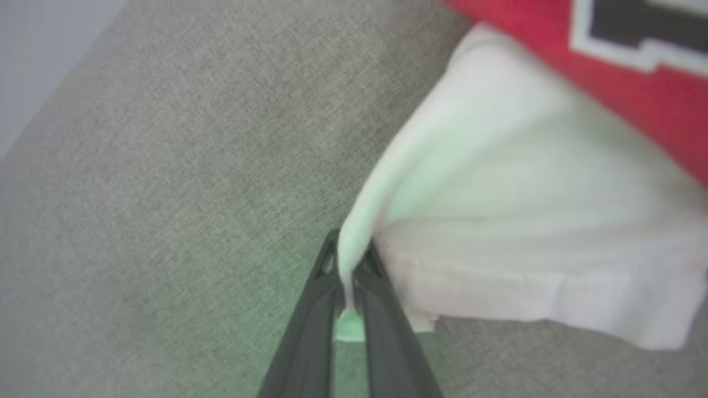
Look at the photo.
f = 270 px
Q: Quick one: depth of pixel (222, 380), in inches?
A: Its depth is about 4.6 in.
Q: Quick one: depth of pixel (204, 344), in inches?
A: Its depth is about 4.6 in.
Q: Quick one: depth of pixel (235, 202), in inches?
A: Its depth is about 4.6 in.
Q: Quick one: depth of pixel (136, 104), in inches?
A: Its depth is about 5.3 in.
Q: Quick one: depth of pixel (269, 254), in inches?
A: Its depth is about 4.4 in.
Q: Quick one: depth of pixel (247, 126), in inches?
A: Its depth is about 4.6 in.
